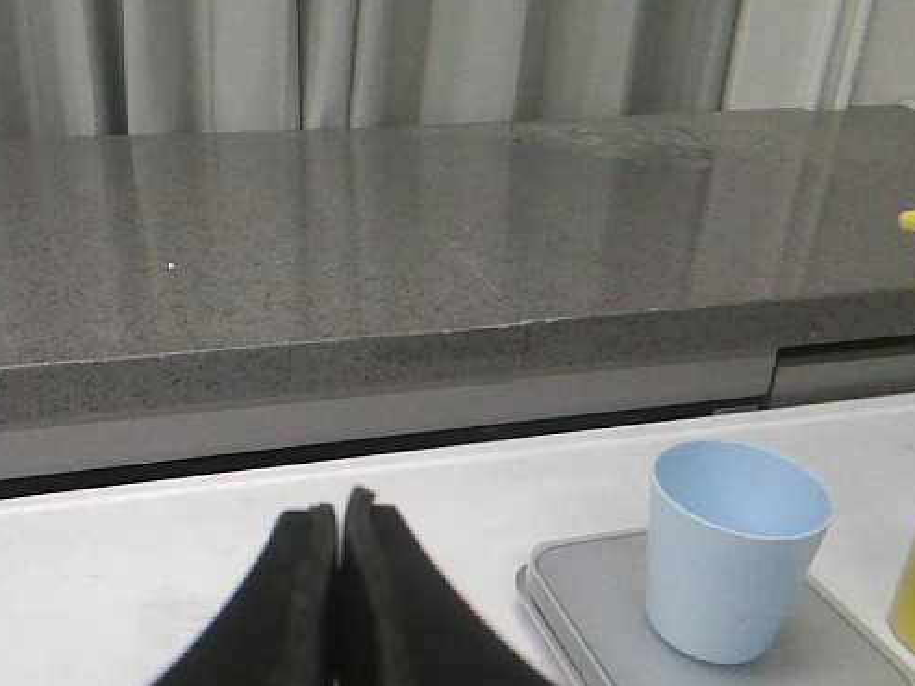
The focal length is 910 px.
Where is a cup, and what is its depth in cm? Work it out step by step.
Position in the image: (739, 516)
Edge pixels: (727, 661), (746, 443)
Apparent size = sqrt((746 - 727)^2 + (661 - 443)^2) = 219 px
True size ≈ 9.9 cm
Depth = focal length * true size / apparent size = 910 * 9.9 / 219 = 41.1 cm
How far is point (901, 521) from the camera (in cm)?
57.9
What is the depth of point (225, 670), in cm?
7.9
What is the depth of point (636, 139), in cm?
110.9
